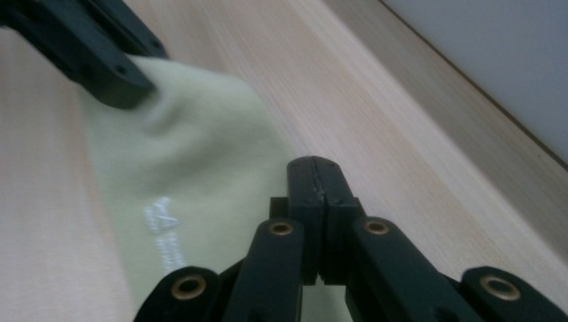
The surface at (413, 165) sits 0.130 metres from the camera.
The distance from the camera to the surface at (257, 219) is 0.100 metres.
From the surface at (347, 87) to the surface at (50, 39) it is 0.124 metres.
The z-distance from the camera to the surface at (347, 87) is 0.153 metres.
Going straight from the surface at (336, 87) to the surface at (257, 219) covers 0.087 metres.
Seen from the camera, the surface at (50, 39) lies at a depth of 0.095 metres.
